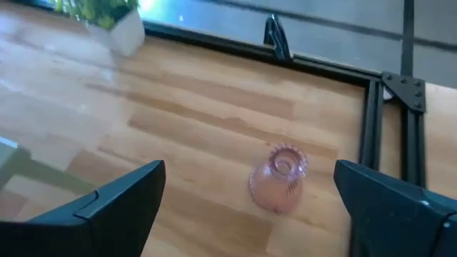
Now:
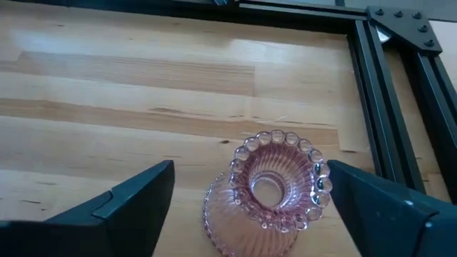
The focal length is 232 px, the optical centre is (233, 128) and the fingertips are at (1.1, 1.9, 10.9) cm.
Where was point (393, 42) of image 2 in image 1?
[395, 99]
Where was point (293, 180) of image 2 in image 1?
[294, 165]
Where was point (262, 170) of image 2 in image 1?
[282, 158]
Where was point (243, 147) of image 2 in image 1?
[275, 147]
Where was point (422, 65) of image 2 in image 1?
[408, 119]
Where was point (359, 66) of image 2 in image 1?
[365, 112]
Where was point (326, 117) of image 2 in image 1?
[333, 141]
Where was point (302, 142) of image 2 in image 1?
[300, 149]
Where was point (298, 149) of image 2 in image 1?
[298, 152]
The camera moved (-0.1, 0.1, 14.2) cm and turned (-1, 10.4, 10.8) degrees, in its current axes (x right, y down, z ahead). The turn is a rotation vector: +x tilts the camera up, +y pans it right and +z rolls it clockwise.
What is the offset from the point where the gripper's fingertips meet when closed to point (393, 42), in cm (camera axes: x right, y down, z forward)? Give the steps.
In image 1: (395, 99)
Lens distortion: small
With the camera's turn undone = (395, 99) rotated by (1, -10.4, -10.8) degrees = (332, 75)
Parallax in x = 332 - 393 = -61 px
Pixels from centre = 332 - 233 = 99 px
Depth = (focal length * move right - pixels from centre * move ahead) / parallax = (232 * (-0.1) - 99 * 14.2) / (-61) = (-23.2 - 1405.8) / (-61) = -1429 / (-61) = 23.4 cm
Right of the camera ~ 16.3 cm
Down from the camera ~ -8.8 cm
From the fingertips = (right, down, depth) - fingertips = (16.3, -8.8, 23.4) - (1.1, 1.9, 10.9) = (15.2, -10.7, 12.5) cm
Would closing now pinch that exact spot? no
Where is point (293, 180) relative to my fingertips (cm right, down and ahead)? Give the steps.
In image 1: (294, 165)
Lens distortion: small
With the camera's turn undone = (294, 165) rotated by (1, -10.4, -10.8) degrees = (256, 152)
Parallax in x = 256 - 293 = -37 px
Pixels from centre = 256 - 233 = 23 px
Depth = (focal length * move right - pixels from centre * move ahead) / parallax = (232 * (-0.1) - 23 * 14.2) / (-37) = (-23.2 - 326.6) / (-37) = -349.8 / (-37) = 9.5 cm
Right of the camera = (x - centre x) * depth / focal length = (293 - 233) * 9.5 / 232 = 2.5 cm
Down from the camera = (y - centre y) * depth / focal length = (180 - 128) * 9.5 / 232 = 2.1 cm
From the fingertips = (right, down, depth) - fingertips = (2.5, 2.1, 9.5) - (1.1, 1.9, 10.9) = (1.4, 0.2, -1.4) cm
Would closing now pinch that exact spot? yes
